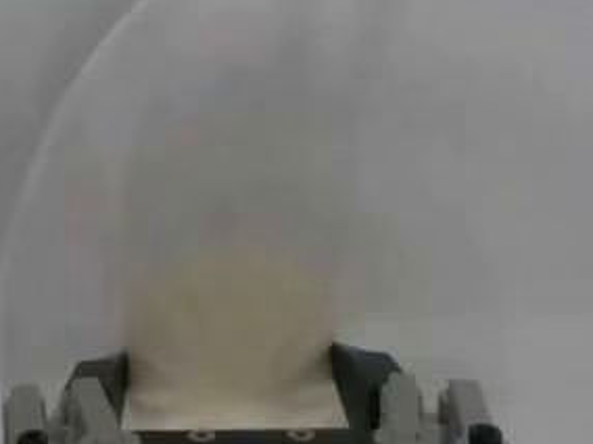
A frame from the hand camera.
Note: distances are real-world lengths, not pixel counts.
Operator: Now find how far point (113, 217) is from point (291, 55).
Robot: 8.1 centimetres
Operator: Could you check if point (291, 55) is closer to the camera than 54 centimetres?
Robot: yes
Operator: Guess how far point (113, 217) is from the lens.
Robot: 22.2 centimetres
